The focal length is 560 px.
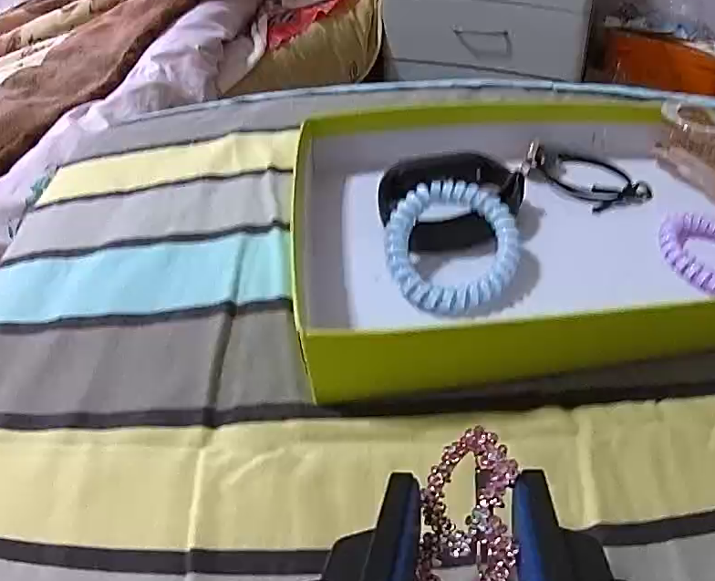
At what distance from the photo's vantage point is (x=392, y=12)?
98.0 cm

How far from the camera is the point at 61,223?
0.29 meters

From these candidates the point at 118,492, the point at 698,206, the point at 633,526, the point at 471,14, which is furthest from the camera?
the point at 471,14

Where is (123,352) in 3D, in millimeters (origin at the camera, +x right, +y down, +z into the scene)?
(-95, 22, 211)

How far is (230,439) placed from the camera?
17.8 centimetres

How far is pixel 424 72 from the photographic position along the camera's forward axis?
1.04 metres

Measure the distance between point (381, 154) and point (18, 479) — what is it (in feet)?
0.73

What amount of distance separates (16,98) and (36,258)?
0.56m

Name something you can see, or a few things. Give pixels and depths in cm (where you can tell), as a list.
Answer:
- black cord hair tie [590, 178]
- black wristband [451, 168]: 25.5 cm
- pink rhinestone hair clip [468, 541]: 11.5 cm
- pale blue spiral hair tie [451, 247]
- lime-green shallow cardboard box [564, 346]: 17.0 cm
- striped bedspread [106, 474]: 17.1 cm

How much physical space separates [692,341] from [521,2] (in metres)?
0.89

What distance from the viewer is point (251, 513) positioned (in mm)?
157

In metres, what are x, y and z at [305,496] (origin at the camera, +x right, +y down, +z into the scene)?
(-0.017, 0.061, 0.160)

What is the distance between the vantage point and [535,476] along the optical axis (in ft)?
0.36

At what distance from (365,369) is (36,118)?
1.944 ft

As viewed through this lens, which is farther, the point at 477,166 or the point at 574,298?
the point at 477,166

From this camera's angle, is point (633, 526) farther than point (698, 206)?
No

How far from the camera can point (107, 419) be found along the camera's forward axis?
18.7cm

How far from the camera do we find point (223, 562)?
0.15 meters
